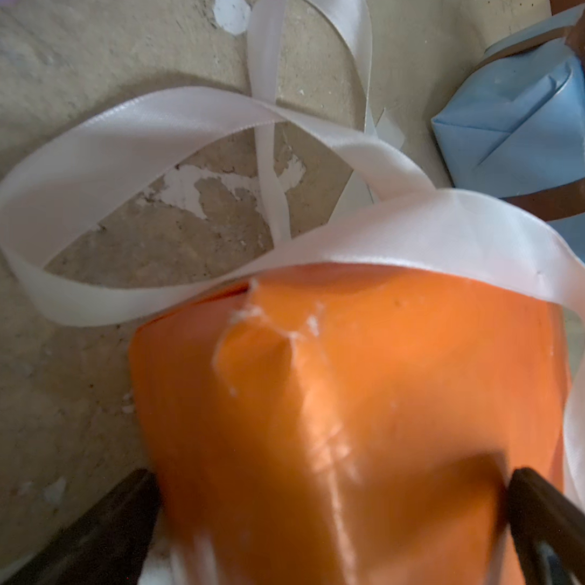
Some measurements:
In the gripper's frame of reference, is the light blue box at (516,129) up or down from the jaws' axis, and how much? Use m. Up 0.070 meters
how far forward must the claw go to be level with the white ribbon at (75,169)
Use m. About 0.039 meters
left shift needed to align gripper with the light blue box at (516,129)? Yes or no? No
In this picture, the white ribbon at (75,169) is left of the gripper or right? Left
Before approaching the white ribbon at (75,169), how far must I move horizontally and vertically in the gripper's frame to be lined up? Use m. Left 0.071 meters, up 0.070 meters
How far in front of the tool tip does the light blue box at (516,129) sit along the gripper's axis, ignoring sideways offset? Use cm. About 15.5 centimeters
